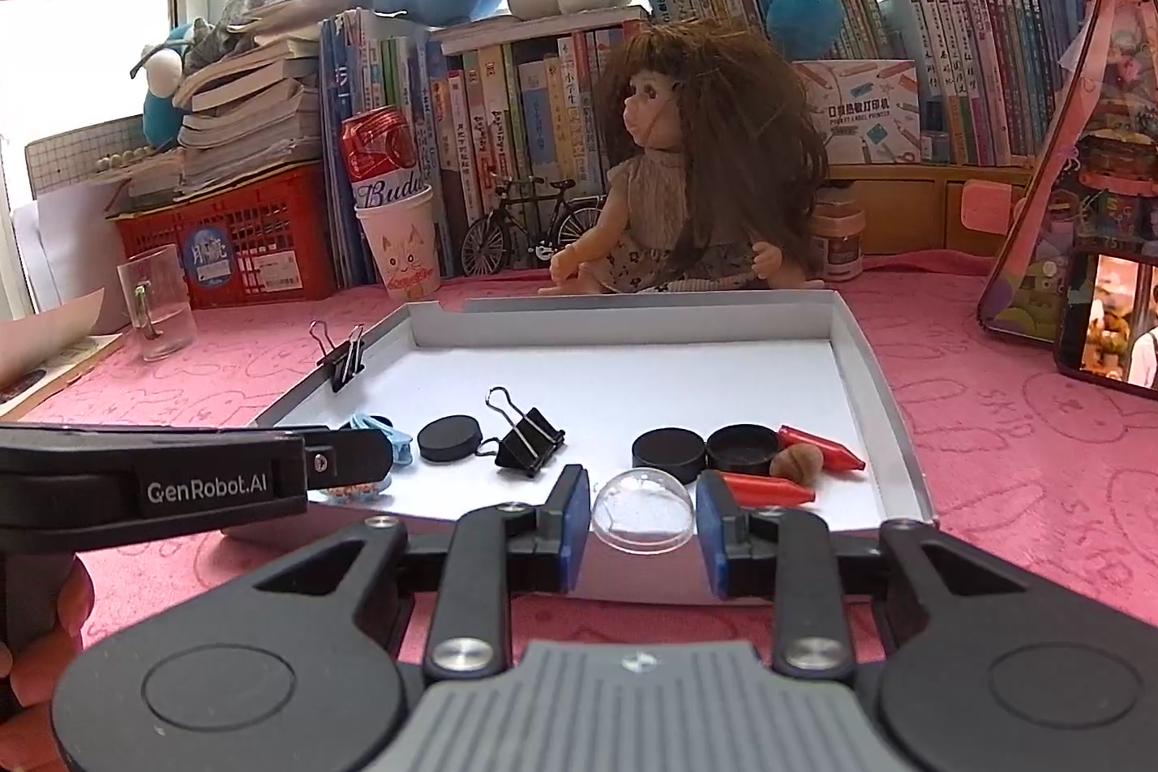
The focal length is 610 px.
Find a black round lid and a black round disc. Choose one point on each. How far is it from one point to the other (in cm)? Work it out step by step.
Black round lid: pixel (673, 450), depth ≈ 26.5 cm
Black round disc: pixel (745, 447), depth ≈ 26.3 cm
Difference across the image ≈ 3.2 cm
Depth difference = 26.5 - 26.3 = 0.2 cm
Total distance = √(difference across the image² + depth difference²) = √(3.2² + 0.2²) = 3.2 cm
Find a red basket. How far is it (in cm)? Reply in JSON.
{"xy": [250, 242], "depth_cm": 59.0}
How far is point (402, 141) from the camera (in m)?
0.51
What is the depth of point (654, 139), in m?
0.45
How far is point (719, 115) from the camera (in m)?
0.40
